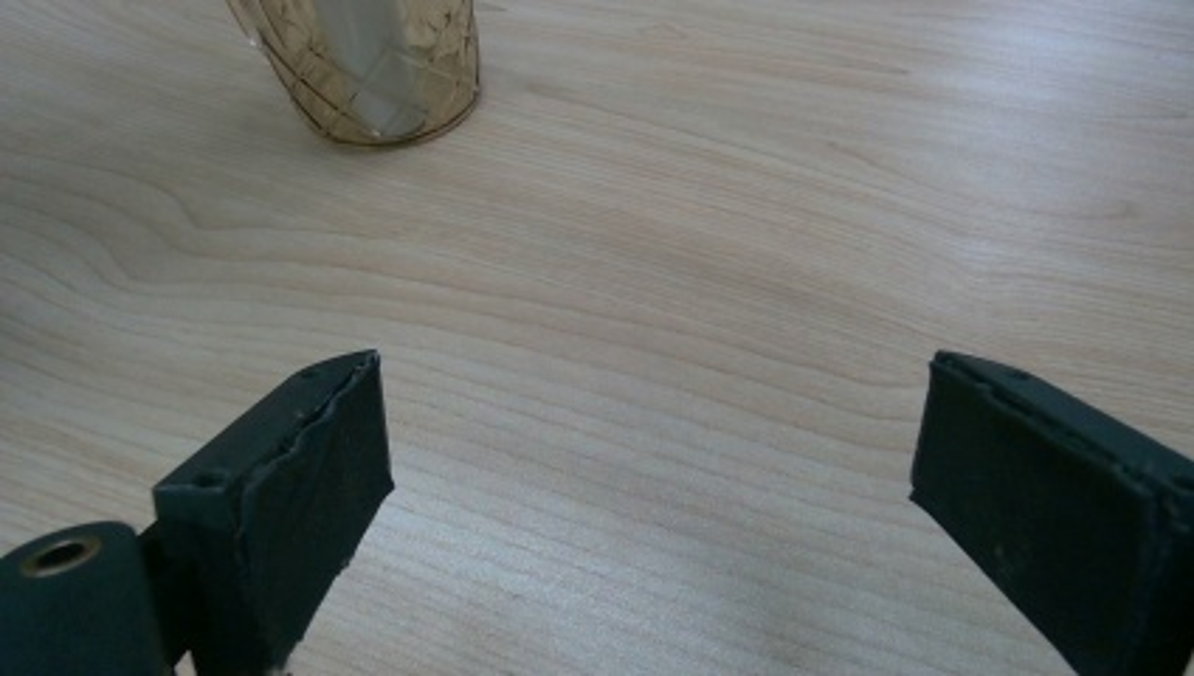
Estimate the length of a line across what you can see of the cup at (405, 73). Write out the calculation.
Actual size ≈ 6.7 cm
Edges: (277, 73), (477, 73)
Size in the image = 477 - 277 = 200 px
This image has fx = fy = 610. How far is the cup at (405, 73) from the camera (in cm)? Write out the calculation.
Depth = focal length · actual size / size in the image = 610 · 6.7 / 200 = 20.4 cm
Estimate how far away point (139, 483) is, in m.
0.15
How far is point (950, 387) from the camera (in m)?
0.08
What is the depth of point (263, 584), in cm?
6.2
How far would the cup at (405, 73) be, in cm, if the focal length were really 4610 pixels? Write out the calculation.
Depth = focal length · actual size / size in the image = 4610 · 6.7 / 200 = 154.4 cm
